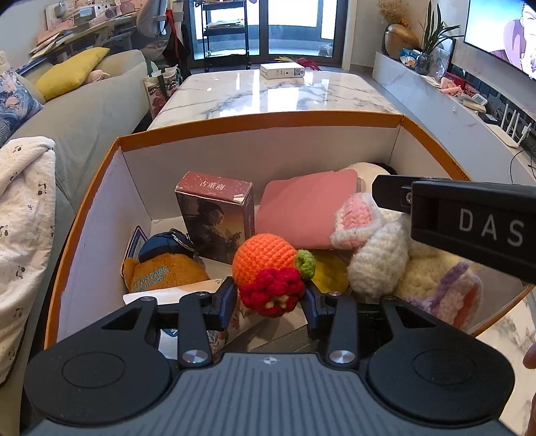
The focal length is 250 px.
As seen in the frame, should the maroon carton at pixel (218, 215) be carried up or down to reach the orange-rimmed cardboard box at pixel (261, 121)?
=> up
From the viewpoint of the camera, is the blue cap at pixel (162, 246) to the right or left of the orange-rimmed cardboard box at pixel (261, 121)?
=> left
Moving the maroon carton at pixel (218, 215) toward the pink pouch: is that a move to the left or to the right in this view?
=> right
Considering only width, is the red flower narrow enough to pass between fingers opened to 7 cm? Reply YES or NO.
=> YES
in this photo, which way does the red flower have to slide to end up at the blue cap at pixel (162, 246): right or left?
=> left
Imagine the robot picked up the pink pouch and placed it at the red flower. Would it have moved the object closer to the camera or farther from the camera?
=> closer
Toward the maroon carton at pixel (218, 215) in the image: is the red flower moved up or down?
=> up
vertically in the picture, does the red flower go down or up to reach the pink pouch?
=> up
